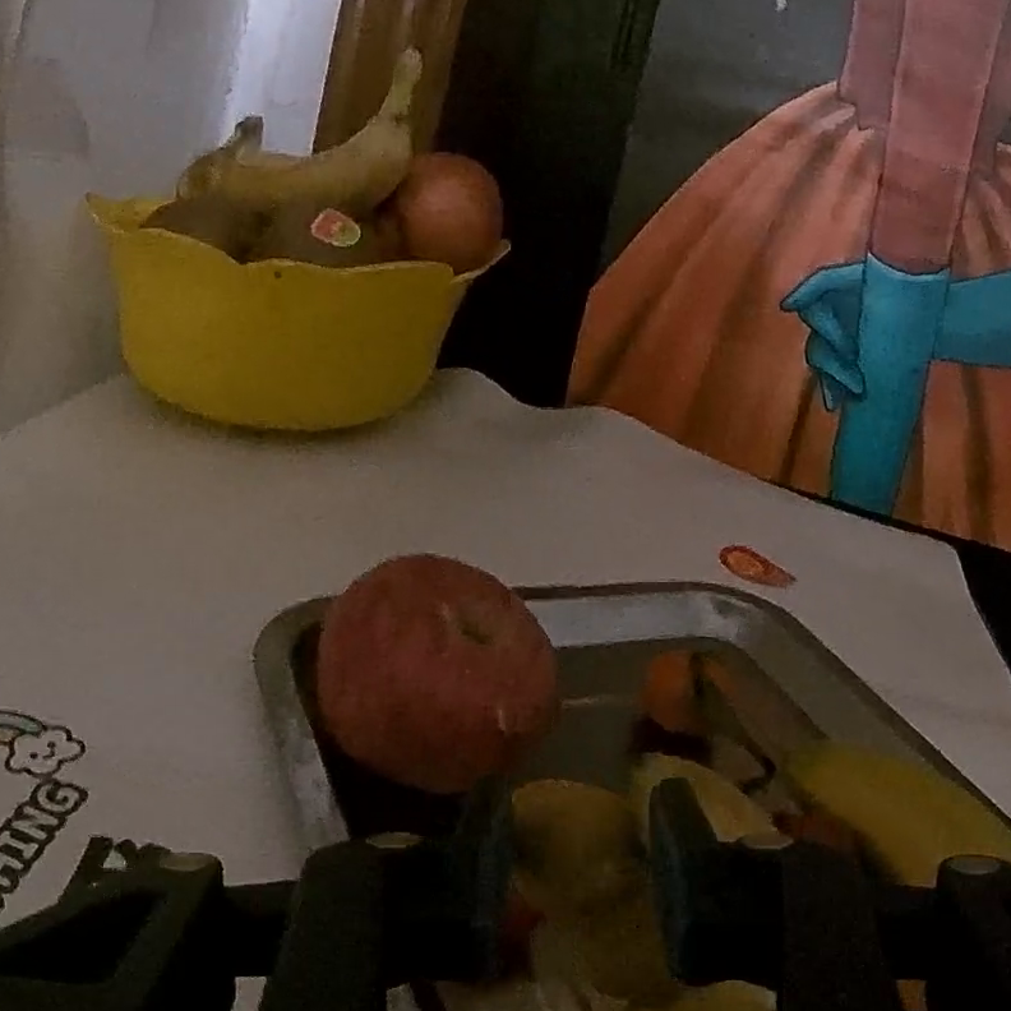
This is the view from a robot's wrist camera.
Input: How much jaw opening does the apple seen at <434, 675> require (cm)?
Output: 6.7 centimetres
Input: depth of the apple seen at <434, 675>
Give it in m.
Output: 0.240 metres
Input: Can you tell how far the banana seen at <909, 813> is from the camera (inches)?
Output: 10.0 inches
